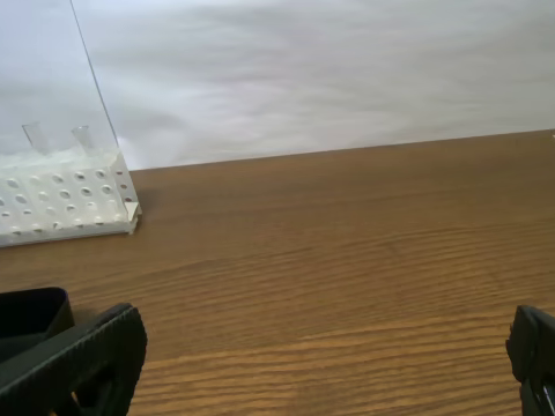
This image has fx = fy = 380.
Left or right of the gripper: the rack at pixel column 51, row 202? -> left
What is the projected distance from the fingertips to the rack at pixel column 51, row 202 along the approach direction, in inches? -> approximately 10 in
